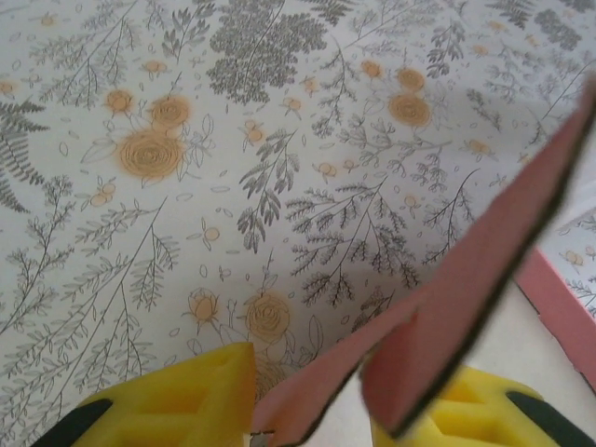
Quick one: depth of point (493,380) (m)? 0.067 meters.
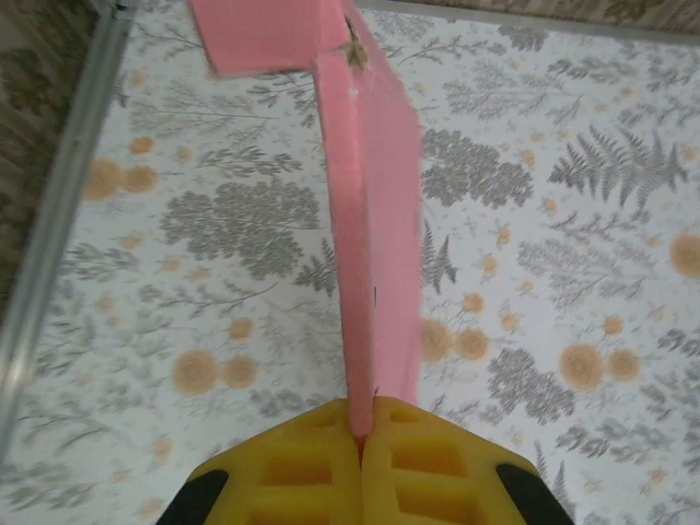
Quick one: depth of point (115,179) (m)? 0.431 meters.
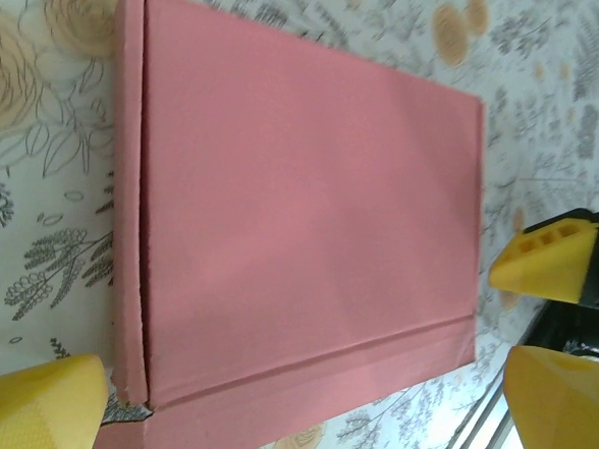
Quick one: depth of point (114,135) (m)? 0.137 meters.
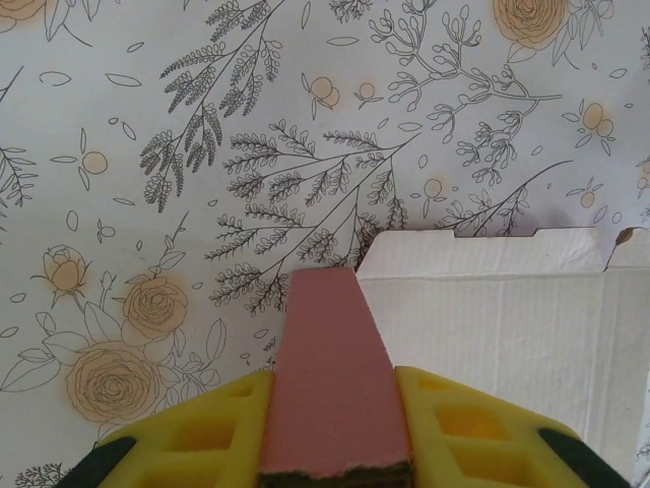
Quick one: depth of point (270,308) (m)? 0.185 meters.
